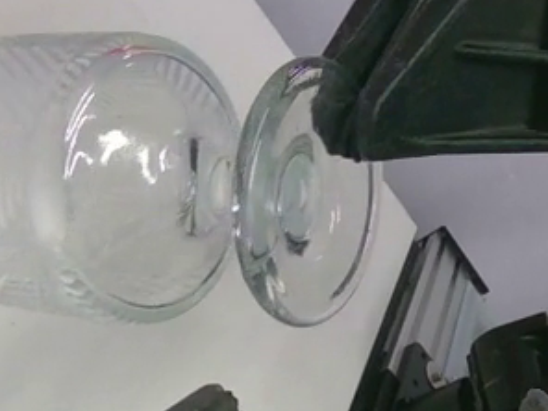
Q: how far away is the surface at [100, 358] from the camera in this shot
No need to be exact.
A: 0.43 metres
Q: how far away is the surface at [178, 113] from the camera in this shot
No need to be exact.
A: 0.19 metres
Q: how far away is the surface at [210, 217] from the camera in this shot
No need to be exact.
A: 0.19 metres
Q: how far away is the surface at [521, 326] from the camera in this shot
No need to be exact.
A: 0.54 metres
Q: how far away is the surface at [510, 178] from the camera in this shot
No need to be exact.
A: 0.81 metres
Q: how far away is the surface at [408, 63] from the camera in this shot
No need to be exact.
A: 0.18 metres
